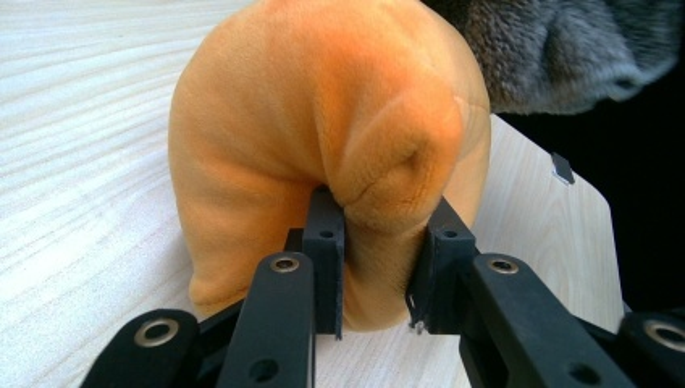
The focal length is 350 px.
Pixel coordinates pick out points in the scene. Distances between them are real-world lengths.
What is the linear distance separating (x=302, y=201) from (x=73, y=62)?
0.18 meters

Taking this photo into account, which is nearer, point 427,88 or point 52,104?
point 427,88

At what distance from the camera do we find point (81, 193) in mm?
147

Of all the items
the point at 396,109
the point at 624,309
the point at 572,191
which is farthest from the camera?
the point at 572,191

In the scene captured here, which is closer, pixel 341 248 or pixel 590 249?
pixel 341 248

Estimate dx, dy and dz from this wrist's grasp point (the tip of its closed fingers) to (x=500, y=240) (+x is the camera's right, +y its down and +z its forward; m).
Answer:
(0.103, 0.025, 0.136)

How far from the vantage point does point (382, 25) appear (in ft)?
0.24

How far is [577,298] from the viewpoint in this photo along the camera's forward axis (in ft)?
0.80

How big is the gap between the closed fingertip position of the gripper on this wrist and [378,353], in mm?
77

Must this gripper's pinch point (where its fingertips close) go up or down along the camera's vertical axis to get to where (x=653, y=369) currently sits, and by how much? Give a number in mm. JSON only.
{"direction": "down", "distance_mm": 18}

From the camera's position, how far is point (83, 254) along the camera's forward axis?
0.13 meters

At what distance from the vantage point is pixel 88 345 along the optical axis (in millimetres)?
116

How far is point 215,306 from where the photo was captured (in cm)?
11.3

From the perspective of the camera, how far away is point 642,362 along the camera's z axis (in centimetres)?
5.3

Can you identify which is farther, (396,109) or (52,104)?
(52,104)

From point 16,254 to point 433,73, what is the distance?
5.96 inches

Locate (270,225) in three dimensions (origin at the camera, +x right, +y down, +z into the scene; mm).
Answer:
(-21, 9, 102)

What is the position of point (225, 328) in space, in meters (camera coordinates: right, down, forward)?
(-0.022, 0.026, 0.067)

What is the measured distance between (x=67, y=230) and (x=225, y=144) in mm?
93

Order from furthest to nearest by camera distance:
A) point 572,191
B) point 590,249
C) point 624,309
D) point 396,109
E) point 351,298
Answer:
point 572,191, point 590,249, point 624,309, point 351,298, point 396,109

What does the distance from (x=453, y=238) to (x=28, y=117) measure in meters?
0.19

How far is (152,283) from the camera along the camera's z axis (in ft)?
0.45

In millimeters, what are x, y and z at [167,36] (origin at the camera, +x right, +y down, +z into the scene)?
(-123, -111, 244)

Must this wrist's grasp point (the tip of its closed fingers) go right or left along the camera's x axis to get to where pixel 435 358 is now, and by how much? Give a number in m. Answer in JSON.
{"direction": "right", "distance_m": 0.035}

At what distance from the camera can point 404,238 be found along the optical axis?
8.1 centimetres

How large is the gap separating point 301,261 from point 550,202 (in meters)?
0.32

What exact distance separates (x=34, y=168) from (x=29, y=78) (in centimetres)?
6.1
